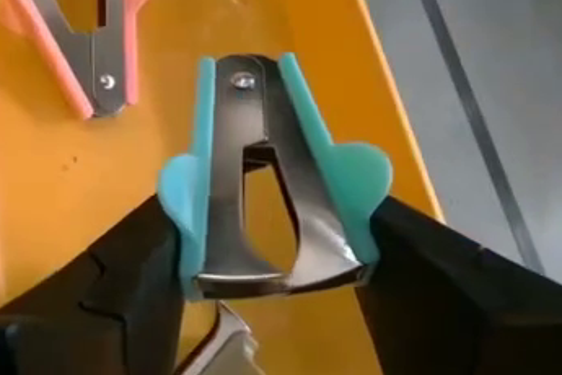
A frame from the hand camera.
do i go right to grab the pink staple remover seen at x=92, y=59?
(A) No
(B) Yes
(A) No
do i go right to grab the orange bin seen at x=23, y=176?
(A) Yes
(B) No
(B) No
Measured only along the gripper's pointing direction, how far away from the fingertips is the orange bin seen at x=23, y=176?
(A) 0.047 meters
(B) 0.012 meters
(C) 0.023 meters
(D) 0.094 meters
(A) 0.047 meters
